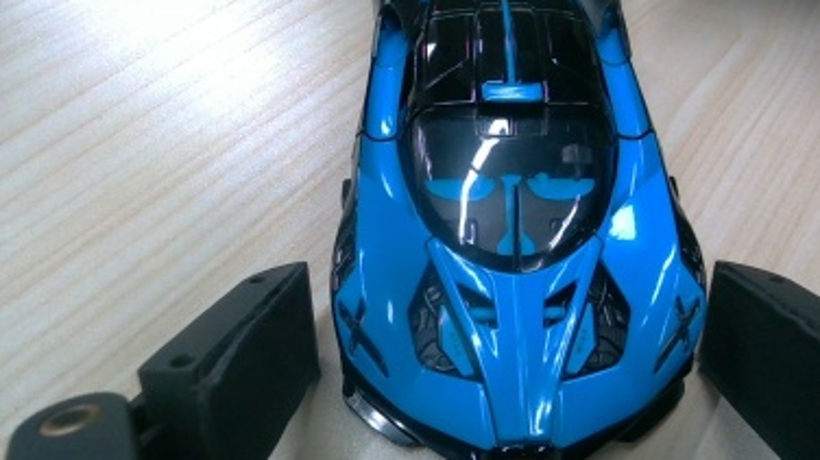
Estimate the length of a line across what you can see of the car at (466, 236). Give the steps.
Real span: about 6.2 cm
Edge pixels: (336, 236), (694, 236)
Span in the image = 694 - 336 = 358 px
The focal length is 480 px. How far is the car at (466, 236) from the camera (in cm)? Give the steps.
Distance = focal length * real span / span in the image = 480 * 6.2 / 358 = 8.3 cm
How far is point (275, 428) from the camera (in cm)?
7.5
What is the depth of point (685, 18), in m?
0.158
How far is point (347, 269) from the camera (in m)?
0.080
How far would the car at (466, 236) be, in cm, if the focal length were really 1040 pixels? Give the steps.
Distance = focal length * real span / span in the image = 1040 * 6.2 / 358 = 18.0 cm
